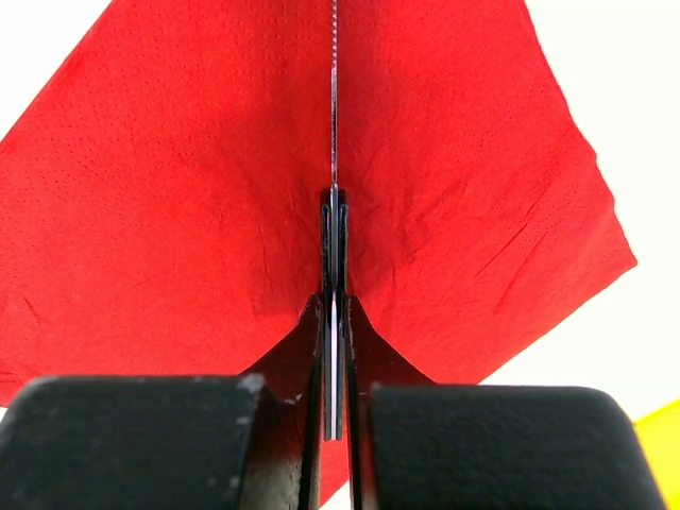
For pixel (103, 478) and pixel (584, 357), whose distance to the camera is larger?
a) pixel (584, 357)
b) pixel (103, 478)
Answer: a) pixel (584, 357)
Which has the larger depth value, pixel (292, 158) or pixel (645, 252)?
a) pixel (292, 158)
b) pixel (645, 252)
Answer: b) pixel (645, 252)
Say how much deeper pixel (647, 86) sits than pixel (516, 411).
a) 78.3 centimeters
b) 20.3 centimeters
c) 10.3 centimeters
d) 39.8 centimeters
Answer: c) 10.3 centimeters
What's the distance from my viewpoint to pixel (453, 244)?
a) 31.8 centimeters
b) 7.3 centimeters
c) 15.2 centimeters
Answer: c) 15.2 centimeters
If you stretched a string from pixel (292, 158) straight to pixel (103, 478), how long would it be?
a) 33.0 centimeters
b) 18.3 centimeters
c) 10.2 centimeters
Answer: c) 10.2 centimeters
